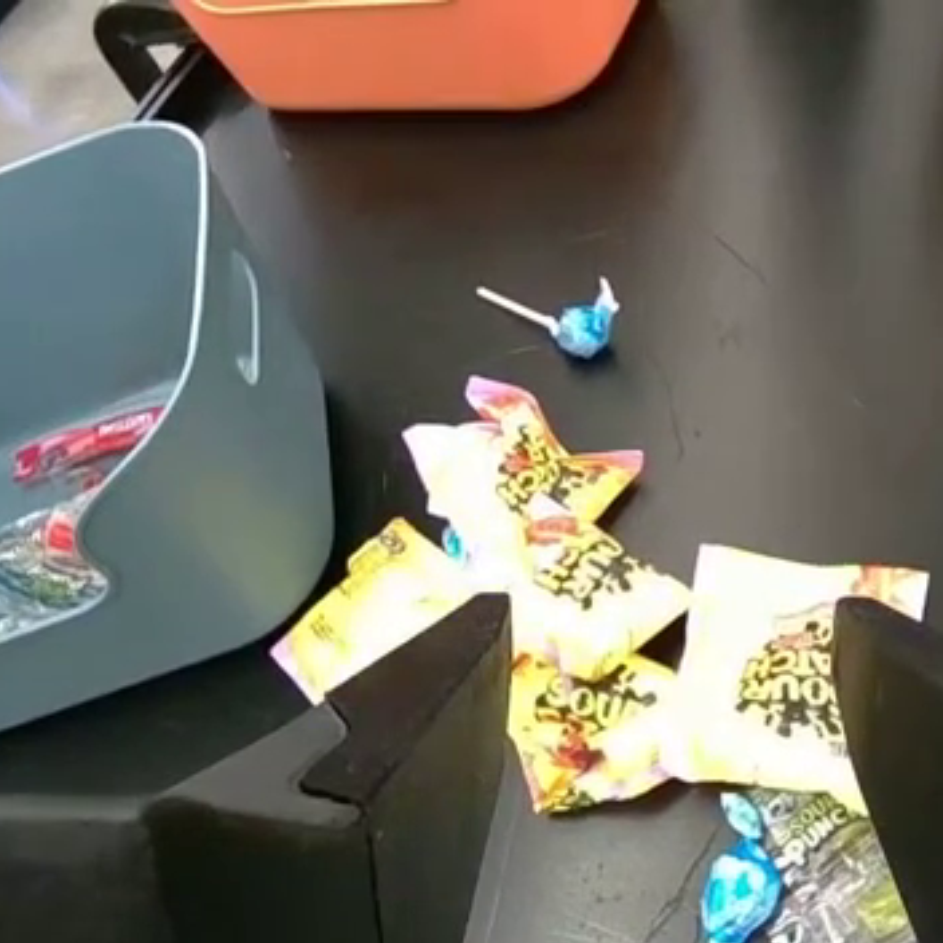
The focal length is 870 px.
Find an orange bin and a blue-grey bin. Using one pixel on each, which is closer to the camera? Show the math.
Orange bin: at (322, 54), depth ≈ 47.2 cm
Blue-grey bin: at (54, 298), depth ≈ 37.6 cm
Comparison: 37.6 < 47.2
Answer: blue-grey bin
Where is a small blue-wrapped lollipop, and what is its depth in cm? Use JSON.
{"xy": [577, 330], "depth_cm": 36.4}
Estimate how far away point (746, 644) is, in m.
0.28
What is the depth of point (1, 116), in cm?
242.6
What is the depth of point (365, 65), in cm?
47.2
